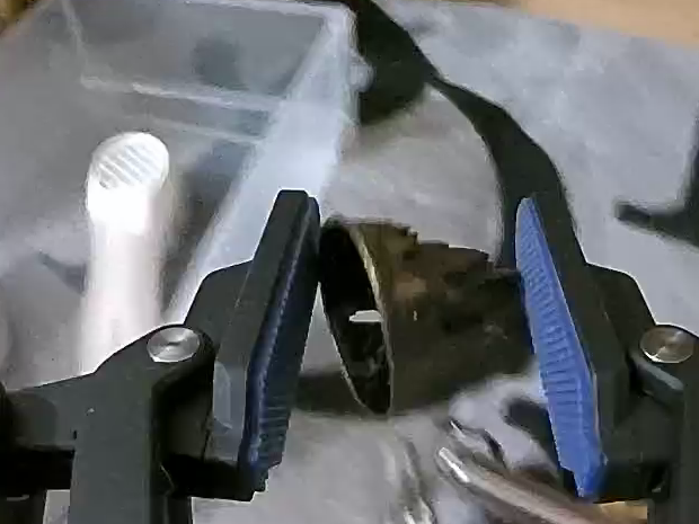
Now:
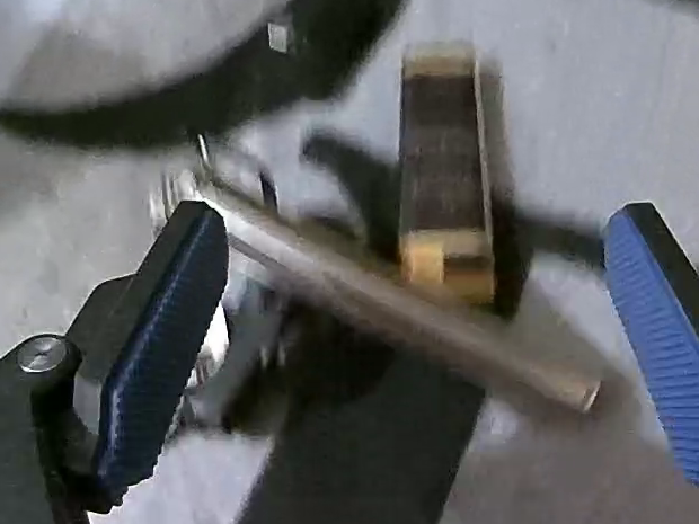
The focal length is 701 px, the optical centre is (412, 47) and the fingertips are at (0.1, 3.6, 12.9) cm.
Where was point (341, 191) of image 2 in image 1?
[538, 446]
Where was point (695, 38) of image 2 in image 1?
out of view
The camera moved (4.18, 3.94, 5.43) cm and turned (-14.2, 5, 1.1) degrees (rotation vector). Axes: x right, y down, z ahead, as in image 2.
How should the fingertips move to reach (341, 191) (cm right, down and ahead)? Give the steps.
Match in image 1: (538, 446)
Lens distortion: too large to triangulate
Depth by eye ≈ 17.1 cm
Right of the camera = (x - centre x) · depth / focal length = (341 - 412) · 17.1 / 701 = -1.7 cm
Down from the camera = (y - centre y) · depth / focal length = (191 - 47) · 17.1 / 701 = 3.5 cm
From the fingertips = (right, down, depth) - fingertips = (-1.7, 3.5, 17.1) - (0.1, 3.6, 12.9) = (-1.8, -0.1, 4.2) cm
Is that point where the fingertips would close? no
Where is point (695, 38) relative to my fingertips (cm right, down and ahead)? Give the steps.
Match in image 1: out of view, so can't triangulate
Depth by eye ≈ 20.9 cm
Right of the camera ≈ 9.0 cm
Down from the camera ≈ -0.3 cm
From the fingertips = (right, down, depth) - fingertips = (9.0, -0.3, 20.9) - (0.1, 3.6, 12.9) = (8.9, -3.9, 8.0) cm
Is that point where the fingertips would close? no
